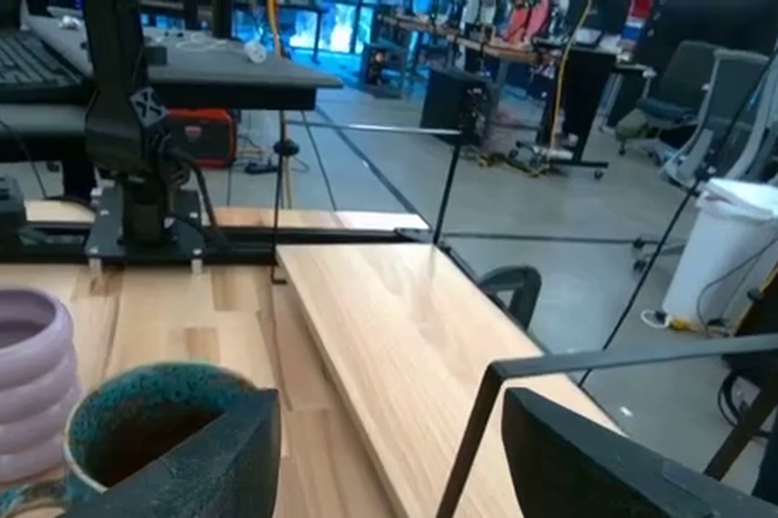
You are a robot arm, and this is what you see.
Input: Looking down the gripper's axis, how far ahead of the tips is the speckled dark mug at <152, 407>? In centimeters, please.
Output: 17.6 centimeters
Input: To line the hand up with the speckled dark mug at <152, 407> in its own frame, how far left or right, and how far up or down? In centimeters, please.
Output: 11.8 centimeters left; 10.2 centimeters down
